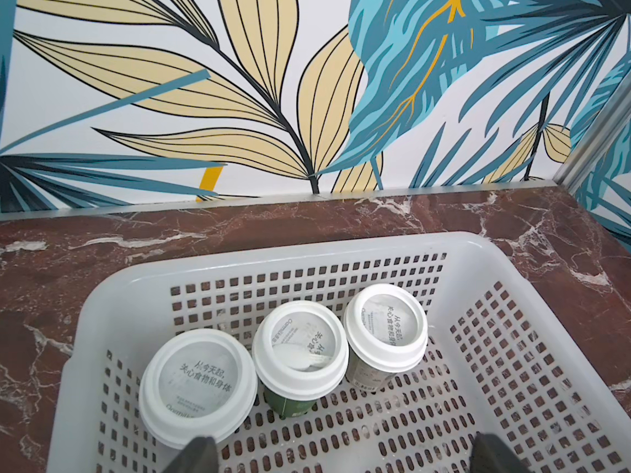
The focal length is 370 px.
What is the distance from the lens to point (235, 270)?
0.949 feet

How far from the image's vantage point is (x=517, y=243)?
1.758ft

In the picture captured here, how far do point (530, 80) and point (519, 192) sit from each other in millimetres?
177

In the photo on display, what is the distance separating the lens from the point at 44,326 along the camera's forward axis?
34.0 centimetres

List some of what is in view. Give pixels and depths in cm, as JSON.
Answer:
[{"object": "basket", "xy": [284, 262], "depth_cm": 30.0}]

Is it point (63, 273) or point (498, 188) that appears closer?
point (63, 273)

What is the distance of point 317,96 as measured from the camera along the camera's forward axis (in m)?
0.457

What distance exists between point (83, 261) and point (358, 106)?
353 mm

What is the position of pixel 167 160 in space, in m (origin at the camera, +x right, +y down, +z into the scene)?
(-0.172, -0.083, 0.453)

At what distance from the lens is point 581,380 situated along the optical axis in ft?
0.892

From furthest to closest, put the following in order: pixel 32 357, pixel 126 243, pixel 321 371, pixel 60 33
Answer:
pixel 126 243 > pixel 60 33 > pixel 32 357 > pixel 321 371

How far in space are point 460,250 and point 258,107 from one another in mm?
273

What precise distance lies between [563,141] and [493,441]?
74.7cm

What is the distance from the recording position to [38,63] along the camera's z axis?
35.4 centimetres

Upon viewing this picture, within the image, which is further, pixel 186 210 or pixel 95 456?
pixel 186 210

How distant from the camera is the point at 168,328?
0.291 metres

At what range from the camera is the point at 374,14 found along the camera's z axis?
1.351 feet

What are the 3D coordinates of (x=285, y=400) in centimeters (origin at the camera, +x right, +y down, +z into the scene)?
(-2.1, 11.2, 27.2)
